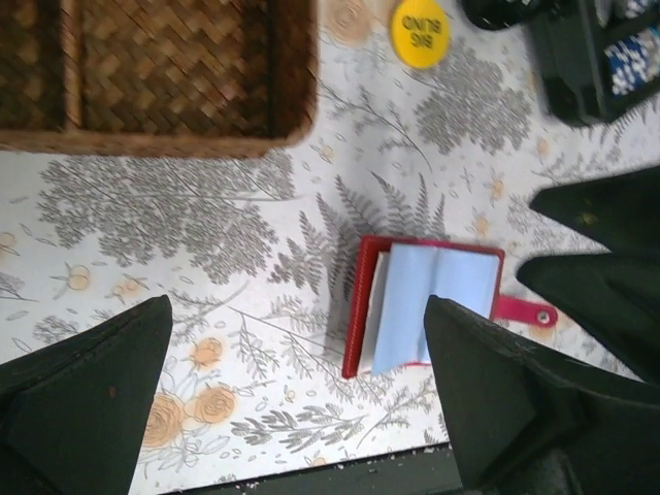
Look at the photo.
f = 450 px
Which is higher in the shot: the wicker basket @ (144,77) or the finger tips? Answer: the wicker basket @ (144,77)
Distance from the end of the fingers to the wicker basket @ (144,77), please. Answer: 18.7 cm
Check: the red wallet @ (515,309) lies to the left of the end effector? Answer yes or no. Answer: no
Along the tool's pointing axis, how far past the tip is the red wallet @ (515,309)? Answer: 13.4 cm
